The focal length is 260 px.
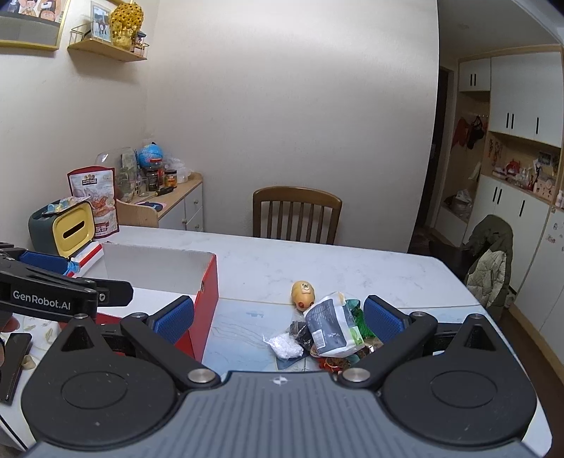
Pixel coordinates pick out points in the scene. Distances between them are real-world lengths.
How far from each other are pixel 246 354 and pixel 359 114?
49.44 inches

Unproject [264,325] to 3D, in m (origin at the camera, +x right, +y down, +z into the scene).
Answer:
(-0.029, 0.172, 0.484)

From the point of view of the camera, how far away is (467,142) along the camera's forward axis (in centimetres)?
243.8

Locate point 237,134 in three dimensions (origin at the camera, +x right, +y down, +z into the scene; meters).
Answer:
(-0.216, -0.520, 1.285)

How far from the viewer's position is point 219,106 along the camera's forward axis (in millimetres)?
1220

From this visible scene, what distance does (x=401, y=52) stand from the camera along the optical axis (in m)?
1.064

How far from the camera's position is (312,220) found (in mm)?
1379

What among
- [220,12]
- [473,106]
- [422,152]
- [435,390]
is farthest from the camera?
[473,106]

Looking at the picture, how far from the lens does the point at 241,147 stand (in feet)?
4.307

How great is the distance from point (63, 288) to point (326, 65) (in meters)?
1.399

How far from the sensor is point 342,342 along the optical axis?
366mm

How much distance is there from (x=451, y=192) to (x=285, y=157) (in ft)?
8.094

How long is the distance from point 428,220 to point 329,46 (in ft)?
8.734

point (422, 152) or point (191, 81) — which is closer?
point (191, 81)

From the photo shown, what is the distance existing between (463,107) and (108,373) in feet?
11.907

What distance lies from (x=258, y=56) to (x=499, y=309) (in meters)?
1.946

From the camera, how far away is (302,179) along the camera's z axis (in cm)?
138.2

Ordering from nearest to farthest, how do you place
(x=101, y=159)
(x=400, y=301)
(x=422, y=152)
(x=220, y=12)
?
(x=400, y=301) → (x=101, y=159) → (x=220, y=12) → (x=422, y=152)

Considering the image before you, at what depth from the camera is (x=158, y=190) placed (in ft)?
3.483

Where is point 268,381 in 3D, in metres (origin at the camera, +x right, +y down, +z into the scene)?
(-0.002, 0.033, 0.054)

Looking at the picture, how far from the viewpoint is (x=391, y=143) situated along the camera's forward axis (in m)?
1.288

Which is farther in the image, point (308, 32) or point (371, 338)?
point (308, 32)

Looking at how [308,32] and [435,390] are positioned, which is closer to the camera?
[435,390]
